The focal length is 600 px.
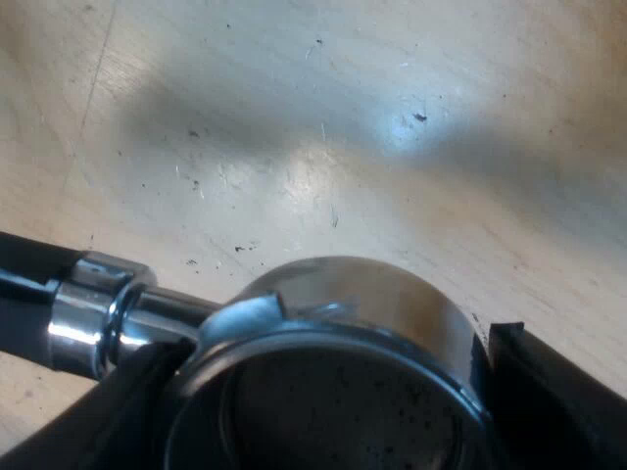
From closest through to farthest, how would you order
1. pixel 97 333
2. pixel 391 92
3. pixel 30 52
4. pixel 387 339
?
pixel 387 339 < pixel 97 333 < pixel 391 92 < pixel 30 52

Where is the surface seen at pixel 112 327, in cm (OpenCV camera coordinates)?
(-4.3, 1.7, 12.3)

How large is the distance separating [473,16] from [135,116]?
0.503 ft

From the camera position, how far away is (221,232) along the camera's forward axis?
280mm

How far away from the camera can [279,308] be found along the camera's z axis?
9.2cm

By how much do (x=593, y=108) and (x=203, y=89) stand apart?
159 mm

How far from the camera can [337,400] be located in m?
0.12

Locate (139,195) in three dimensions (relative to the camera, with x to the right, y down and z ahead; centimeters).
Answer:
(-8.7, -2.4, 28.7)

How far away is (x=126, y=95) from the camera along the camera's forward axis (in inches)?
10.84

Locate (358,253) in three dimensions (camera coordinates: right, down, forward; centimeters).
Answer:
(1.6, 0.3, 26.4)

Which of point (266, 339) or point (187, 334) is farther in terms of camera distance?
point (187, 334)

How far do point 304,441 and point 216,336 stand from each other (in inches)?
1.63

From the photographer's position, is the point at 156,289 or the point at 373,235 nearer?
the point at 156,289

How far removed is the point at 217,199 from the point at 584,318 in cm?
16.6

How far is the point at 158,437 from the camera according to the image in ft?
0.32

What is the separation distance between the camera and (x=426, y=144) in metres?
0.24

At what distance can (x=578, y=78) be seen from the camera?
223 millimetres

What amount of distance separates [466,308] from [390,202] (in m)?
0.06

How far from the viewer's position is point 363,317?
92 mm

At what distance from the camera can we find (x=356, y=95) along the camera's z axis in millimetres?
247

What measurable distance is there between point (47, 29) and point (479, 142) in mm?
202

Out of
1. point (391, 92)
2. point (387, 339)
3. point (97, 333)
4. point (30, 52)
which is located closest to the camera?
point (387, 339)
